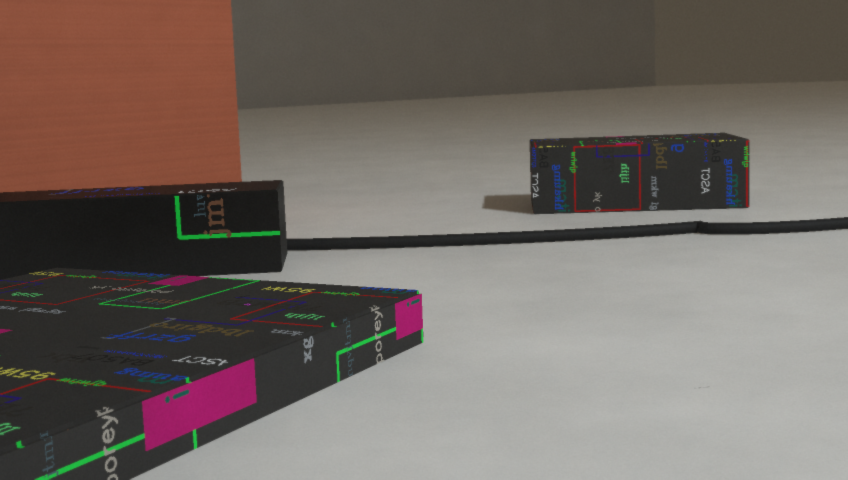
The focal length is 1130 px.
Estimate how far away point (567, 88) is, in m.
5.089
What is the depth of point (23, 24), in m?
0.633
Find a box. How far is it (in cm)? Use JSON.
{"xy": [639, 173], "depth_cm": 63.6}
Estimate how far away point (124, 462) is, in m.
0.230
